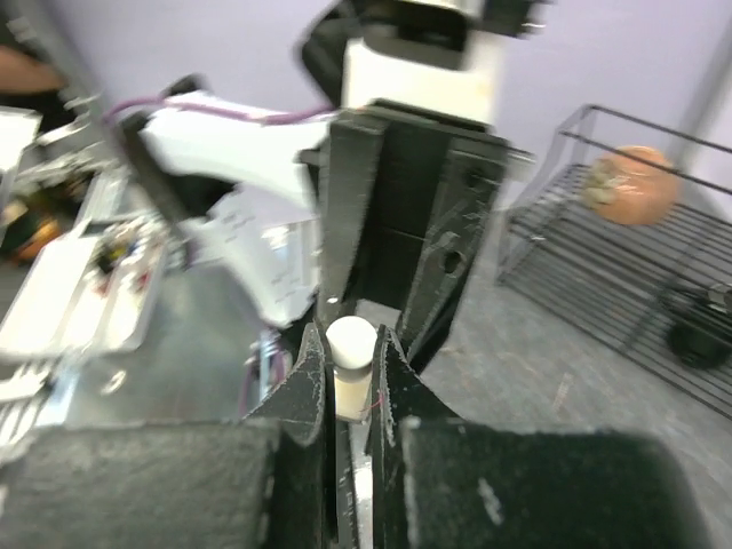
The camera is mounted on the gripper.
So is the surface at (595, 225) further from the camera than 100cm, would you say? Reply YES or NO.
NO.
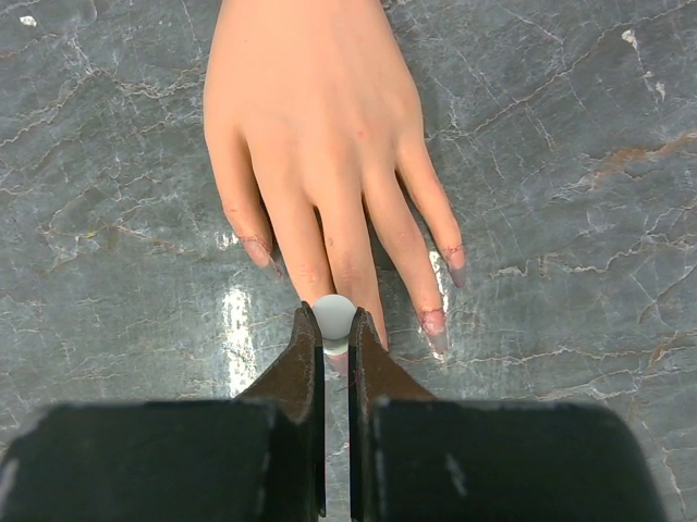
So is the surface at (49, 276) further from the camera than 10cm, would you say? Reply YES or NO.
YES.
